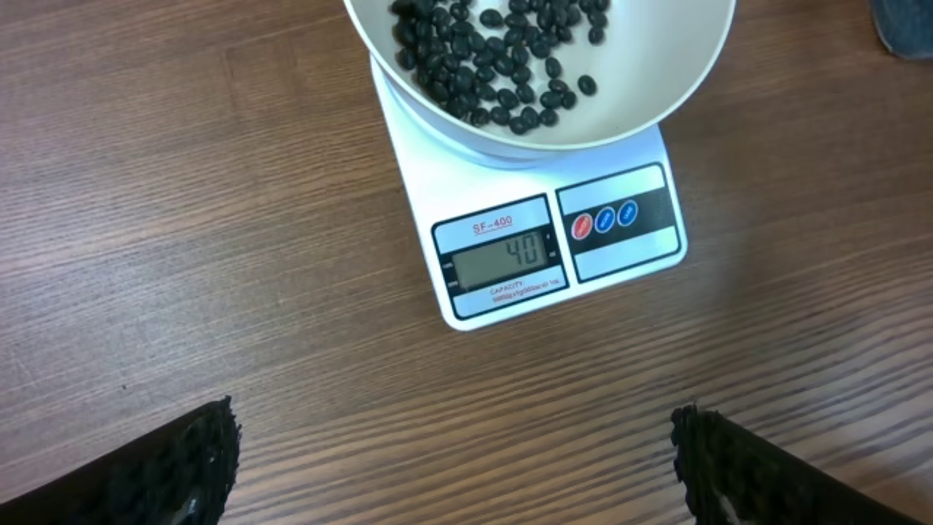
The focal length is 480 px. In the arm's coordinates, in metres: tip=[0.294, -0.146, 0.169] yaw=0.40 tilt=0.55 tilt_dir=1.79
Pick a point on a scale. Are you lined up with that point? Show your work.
Scale: at (545, 231)
Going straight down, the gripper lands at: (432, 348)
Gap right in the picture ~ 0.062 m
Gap up in the picture ~ 0.066 m
Picture right, in the arm's axes = (cos(yaw), sin(yaw)) = (cos(0.40), sin(0.40)) = (0.921, 0.389)
Picture up, in the arm's axes = (-sin(yaw), cos(yaw)) = (-0.389, 0.921)
Move = gap right * picture right + gap up * picture up = 0.062 * (0.921, 0.389) + 0.066 * (-0.389, 0.921) = (0.031, 0.085) m
Goal = tip + move = (0.294, -0.146) + (0.031, 0.085) = (0.325, -0.061) m
Distance to move = sqrt(0.031**2 + 0.085**2) = 0.090 m
Lined up (within 0.02 m)? 0.090 >= 0.02, so no
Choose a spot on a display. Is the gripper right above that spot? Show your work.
Display: at (510, 255)
Going straight down, the gripper lands at: (432, 348)
Gap right in the picture ~ 0.043 m
Gap up in the picture ~ 0.052 m
Picture right, in the arm's axes = (cos(yaw), sin(yaw)) = (cos(0.40), sin(0.40)) = (0.921, 0.389)
Picture up, in the arm's axes = (-sin(yaw), cos(yaw)) = (-0.389, 0.921)
Move = gap right * picture right + gap up * picture up = 0.043 * (0.921, 0.389) + 0.052 * (-0.389, 0.921) = (0.019, 0.065) m
Goal = tip + move = (0.294, -0.146) + (0.019, 0.065) = (0.313, -0.081) m
Distance to move = sqrt(0.019**2 + 0.065**2) = 0.068 m
Lined up (within 0.02 m)? 0.068 >= 0.02, so no
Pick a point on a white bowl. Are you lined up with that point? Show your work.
White bowl: at (649, 64)
Going straight down, the gripper lands at: (432, 348)
Gap right in the picture ~ 0.103 m
Gap up in the picture ~ 0.143 m
Picture right, in the arm's axes = (cos(yaw), sin(yaw)) = (cos(0.40), sin(0.40)) = (0.921, 0.389)
Picture up, in the arm's axes = (-sin(yaw), cos(yaw)) = (-0.389, 0.921)
Move = gap right * picture right + gap up * picture up = 0.103 * (0.921, 0.389) + 0.143 * (-0.389, 0.921) = (0.039, 0.172) m
Goal = tip + move = (0.294, -0.146) + (0.039, 0.172) = (0.333, 0.026) m
Distance to move = sqrt(0.039**2 + 0.172**2) = 0.176 m
Lined up (within 0.02 m)? 0.176 >= 0.02, so no
